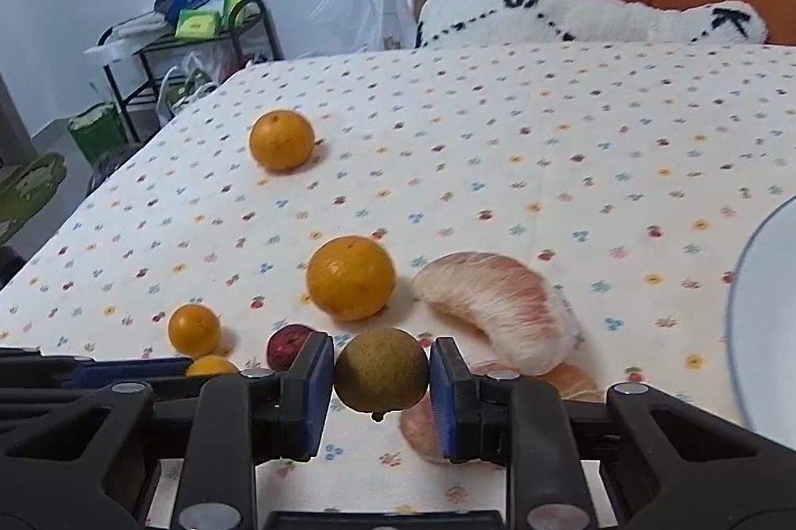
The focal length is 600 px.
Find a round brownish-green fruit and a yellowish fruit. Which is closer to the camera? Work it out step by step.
Round brownish-green fruit: pixel (378, 371), depth: about 12.5 cm
Yellowish fruit: pixel (352, 271), depth: about 25.0 cm
Compare the depths: 12.5 < 25.0
Closer: round brownish-green fruit
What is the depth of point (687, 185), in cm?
29.1
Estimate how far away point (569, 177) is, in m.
0.320
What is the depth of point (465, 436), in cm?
9.4
